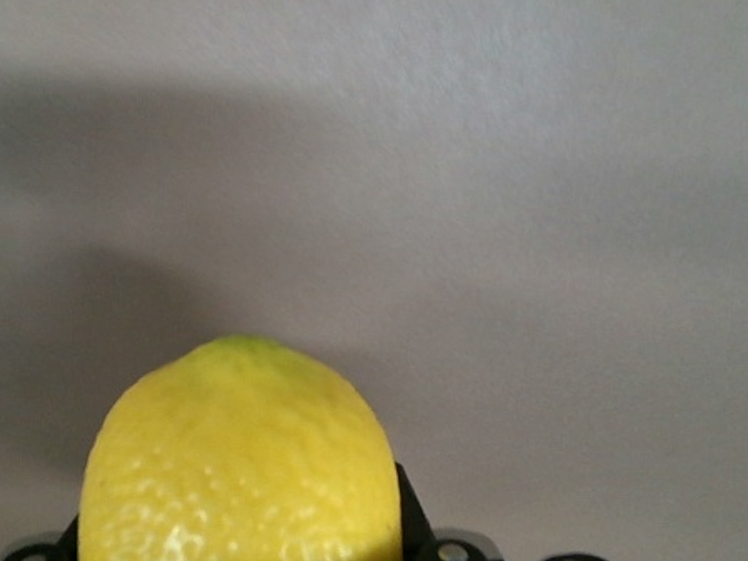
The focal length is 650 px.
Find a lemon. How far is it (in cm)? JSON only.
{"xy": [239, 516], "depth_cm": 9.9}
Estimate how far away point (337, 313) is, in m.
0.21
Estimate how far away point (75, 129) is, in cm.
19.3
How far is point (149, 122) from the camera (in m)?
0.19
